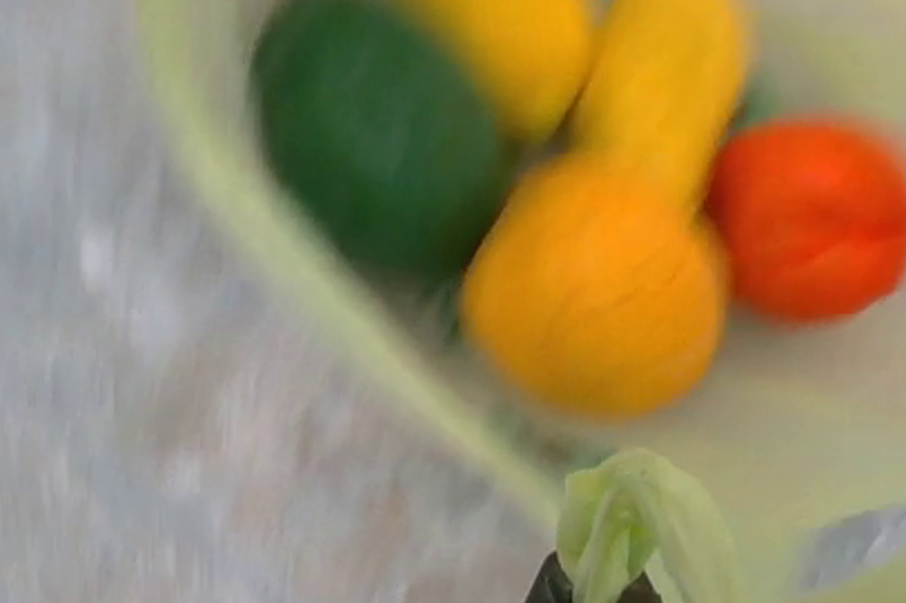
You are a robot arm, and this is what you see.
**Is the 4.4 cm opening of the gripper wide enough for the dark green fruit at (x=383, y=143)?
(A) Yes
(B) No**
(B)

**For a robot that picked up the yellow fruit at (x=597, y=288), which way would it carry it to reach the dark green fruit at (x=383, y=143), left or right in the frame?
(A) right
(B) left**
(B)

**Looking from the dark green fruit at (x=383, y=143) in the image, is the yellow fruit at (x=597, y=288) up or down?
(A) down
(B) up**
(A)

**Robot gripper fingers open to 3.3 cm: is the yellow fruit at (x=597, y=288) narrow enough to fit between them?
(A) No
(B) Yes**
(A)

